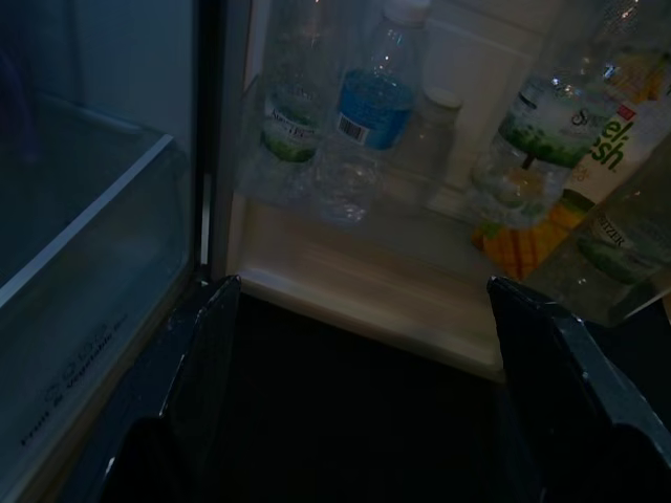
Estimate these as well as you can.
- foreground pick, the point at (177, 282) vs the point at (200, 359): the point at (200, 359)
- viewer distance to the point at (194, 84): 17.5 inches
- depth at the point at (631, 119): 12.4 inches
- closer to camera (the point at (283, 308) vs the point at (279, 47)): the point at (279, 47)
